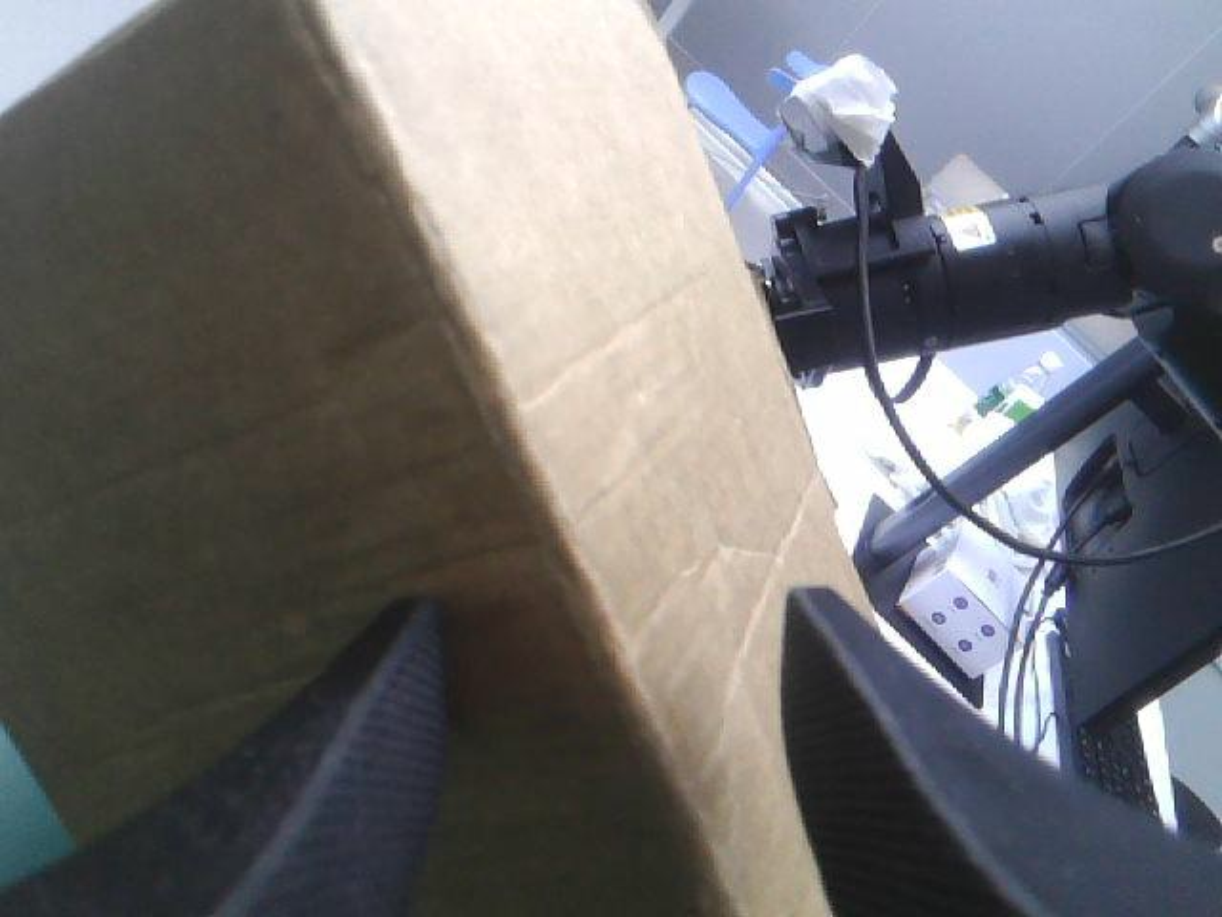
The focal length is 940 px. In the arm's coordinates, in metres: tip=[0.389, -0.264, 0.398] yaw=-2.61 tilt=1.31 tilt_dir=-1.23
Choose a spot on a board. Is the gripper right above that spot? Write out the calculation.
Board: at (382, 383)
Going straight down, the gripper lands at: (615, 659)
Error right in the picture ≈ -0.042 m
Error up in the picture ≈ 0.012 m
Picture right, in the arm's axes = (cos(yaw), sin(yaw)) = (cos(-2.61), sin(-2.61)) = (-0.862, -0.507)
Picture up, in the arm's axes = (-sin(yaw), cos(yaw)) = (0.507, -0.862)
Move = error right × picture right + error up × picture up = -0.042 × (-0.862, -0.507) + 0.012 × (0.507, -0.862) = (0.042, 0.011) m
Target = tip + move = (0.389, -0.264) + (0.042, 0.011) = (0.431, -0.253) m
Distance to move = √(0.042² + 0.011²) = 0.043 m
Lined up (within 0.02 m)? 0.043 ≥ 0.02, so no
